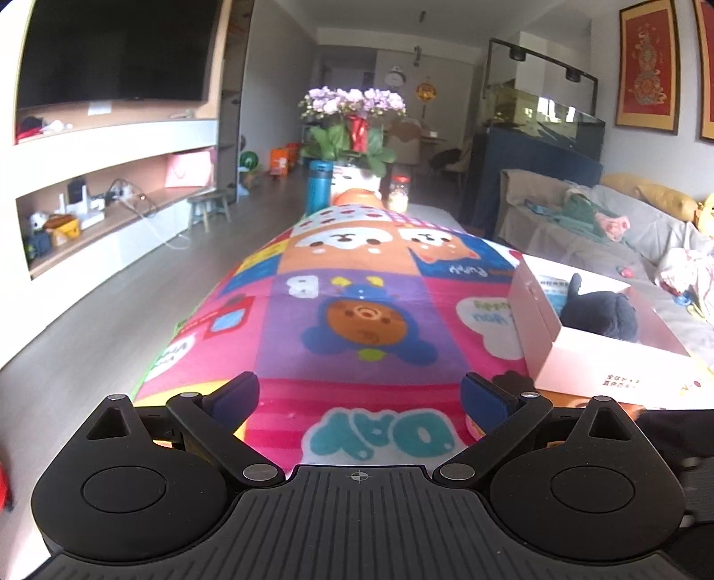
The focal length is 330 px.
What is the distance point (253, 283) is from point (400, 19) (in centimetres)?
518.7

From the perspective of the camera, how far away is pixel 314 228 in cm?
60.4

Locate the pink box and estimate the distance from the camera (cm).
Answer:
(594, 362), 24.5 cm

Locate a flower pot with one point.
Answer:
[355, 178]

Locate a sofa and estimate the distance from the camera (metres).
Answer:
[573,247], 1.175 metres

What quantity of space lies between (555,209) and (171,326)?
6.431ft

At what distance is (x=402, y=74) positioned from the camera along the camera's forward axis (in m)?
4.512

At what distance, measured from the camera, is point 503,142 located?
6.337 feet

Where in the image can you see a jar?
(398, 192)

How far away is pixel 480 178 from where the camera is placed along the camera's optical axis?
2100mm

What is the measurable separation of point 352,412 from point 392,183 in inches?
47.03

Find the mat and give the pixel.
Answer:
[357,312]

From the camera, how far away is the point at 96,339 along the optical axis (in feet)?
3.236

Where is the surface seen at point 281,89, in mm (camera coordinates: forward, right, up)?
(3491, -933, 2530)

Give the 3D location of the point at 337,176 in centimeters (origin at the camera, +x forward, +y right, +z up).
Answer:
(114.5, -7.2, 42.2)

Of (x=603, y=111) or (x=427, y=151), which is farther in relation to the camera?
(x=427, y=151)

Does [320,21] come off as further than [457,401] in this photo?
Yes

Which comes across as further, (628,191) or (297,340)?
(628,191)

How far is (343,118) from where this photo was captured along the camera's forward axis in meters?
1.170

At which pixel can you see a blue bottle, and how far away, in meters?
[319, 185], 0.835 meters

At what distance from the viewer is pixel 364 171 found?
1183mm

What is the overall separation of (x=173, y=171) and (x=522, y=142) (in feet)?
7.988

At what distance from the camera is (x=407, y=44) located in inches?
164.69
